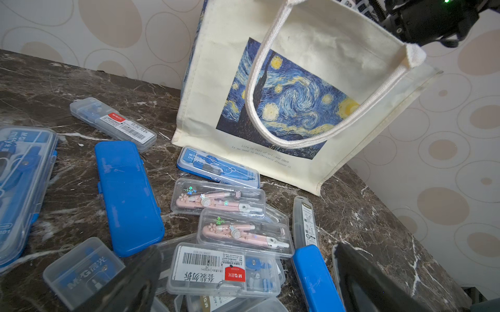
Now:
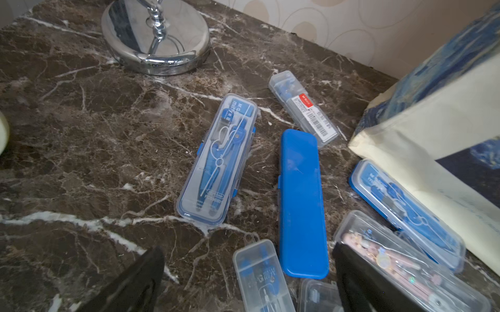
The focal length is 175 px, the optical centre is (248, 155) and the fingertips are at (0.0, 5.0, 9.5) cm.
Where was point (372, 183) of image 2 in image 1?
[193, 160]
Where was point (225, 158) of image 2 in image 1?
[8, 188]
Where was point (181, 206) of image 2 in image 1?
out of view
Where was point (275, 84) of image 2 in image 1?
[77, 109]
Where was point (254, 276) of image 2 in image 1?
[77, 275]
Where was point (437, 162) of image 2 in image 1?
[217, 129]
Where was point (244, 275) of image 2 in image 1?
[64, 283]
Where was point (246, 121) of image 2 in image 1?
[39, 147]
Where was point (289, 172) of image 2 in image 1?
[108, 174]
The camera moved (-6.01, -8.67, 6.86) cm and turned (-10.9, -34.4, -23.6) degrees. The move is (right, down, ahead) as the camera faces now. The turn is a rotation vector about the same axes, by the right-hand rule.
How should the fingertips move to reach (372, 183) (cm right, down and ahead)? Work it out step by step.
Same point in image 1: (193, 160)
Lens distortion: small
With the camera's turn undone = (193, 160) rotated by (10.9, 34.4, 23.6) degrees = (309, 126)
Parallax in x = 309 − 372 = -63 px
Pixels from centre = 309 − 248 = 61 px
Depth = (focal length × move right − pixels from centre × move ahead) / parallax = (175 × (-6.01) − 61 × 6.86) / (-63) = (-1051.75 − 418.46) / (-63) = -1470.21 / (-63) = 23.3 cm
Right of the camera ≈ 16.6 cm
Down from the camera ≈ 3.5 cm
Offset = (right, down, depth) − fingertips = (16.6, 3.5, 23.3) − (0.0, 5.0, 9.5) = (16.6, -1.5, 13.8) cm
Is that point where the fingertips would close? no
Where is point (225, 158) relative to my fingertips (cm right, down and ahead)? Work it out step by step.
Same point in image 1: (8, 188)
Lens distortion: small
With the camera's turn undone = (8, 188) rotated by (10.9, 34.4, 23.6) degrees = (192, 102)
Parallax in y = 102 − 158 = -56 px
Pixels from centre = 102 − 155 = -53 px
Depth = (focal length × move down − pixels from centre × move ahead) / parallax = (175 × (-8.67) − (-53) × 6.86) / (-56) = (-1517.25 − (-363.58)) / (-56) = -1153.67 / (-56) = 20.6 cm
Right of the camera = (x − centre x) × depth / focal length = (225 − 248) × 20.6 / 175 = -2.7 cm
Down from the camera = (y − centre y) × depth / focal length = (158 − 155) × 20.6 / 175 = 0.4 cm
Offset = (right, down, depth) − fingertips = (-2.7, 0.4, 20.6) − (0.0, 5.0, 9.5) = (-2.7, -4.6, 11.1) cm
Is that point where the fingertips would close? no
